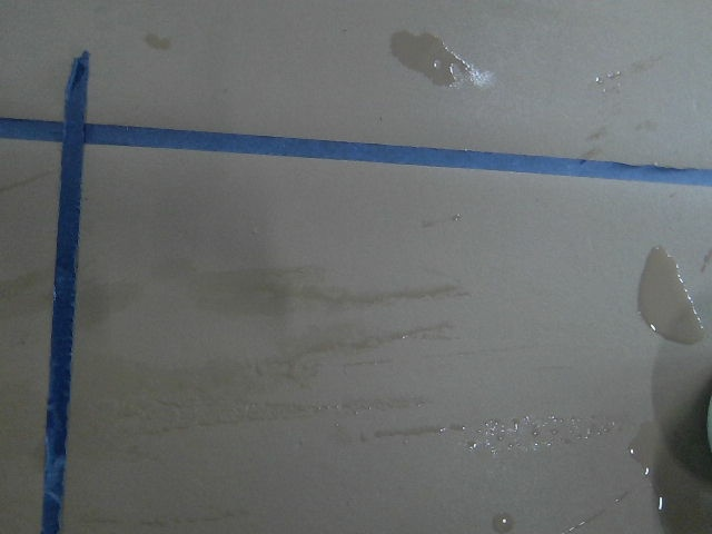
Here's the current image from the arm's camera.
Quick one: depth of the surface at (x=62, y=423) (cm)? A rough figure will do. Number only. 25
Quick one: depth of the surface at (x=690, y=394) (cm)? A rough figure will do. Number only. 30
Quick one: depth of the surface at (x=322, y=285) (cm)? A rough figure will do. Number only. 27
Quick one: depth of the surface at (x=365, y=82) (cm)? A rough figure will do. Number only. 28
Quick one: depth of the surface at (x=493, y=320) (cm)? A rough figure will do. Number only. 28
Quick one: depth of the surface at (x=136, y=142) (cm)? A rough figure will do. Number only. 26
